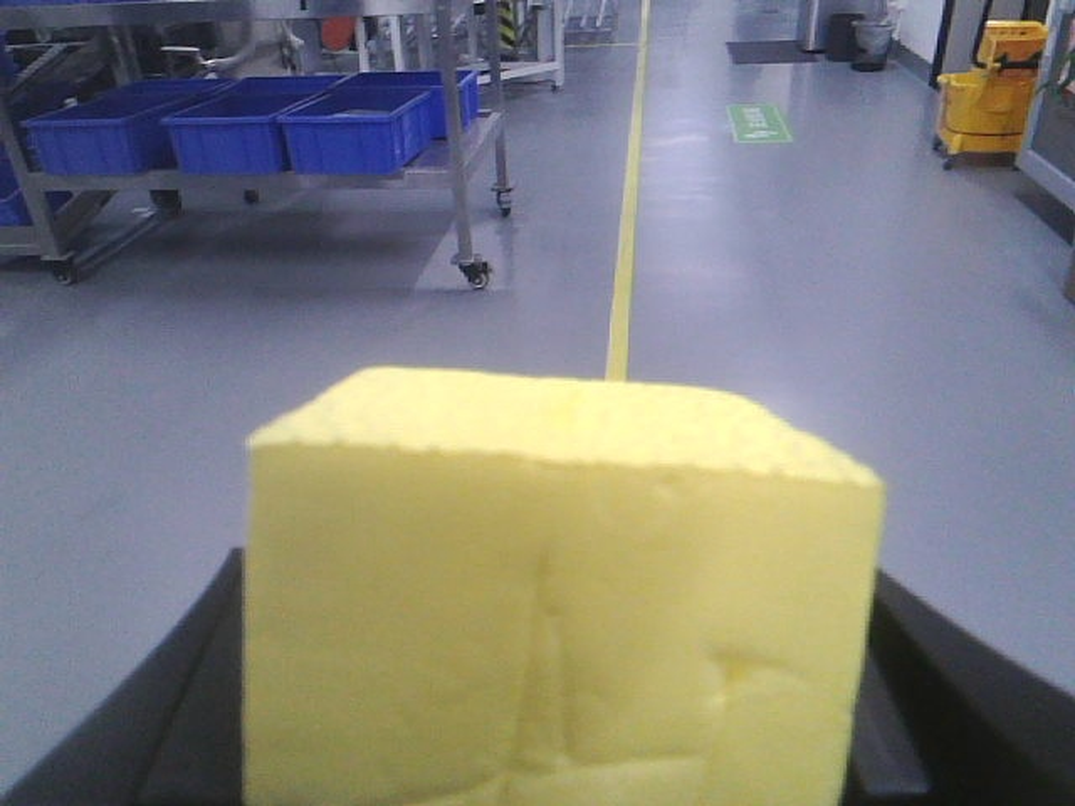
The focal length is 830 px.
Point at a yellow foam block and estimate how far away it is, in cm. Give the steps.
Position in the image: (531, 591)
Opposite edges: (247, 587), (870, 587)
Size in the image = 870 - 247 = 623 px
Actual size ≈ 5.8 cm
Distance from the camera = focal length · actual size / size in the image = 830 · 5.8 / 623 = 7.7 cm
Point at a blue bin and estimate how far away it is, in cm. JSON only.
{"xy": [356, 130], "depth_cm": 248.9}
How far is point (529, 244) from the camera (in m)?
3.088
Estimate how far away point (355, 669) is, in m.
0.076
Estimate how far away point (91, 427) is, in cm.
205.0
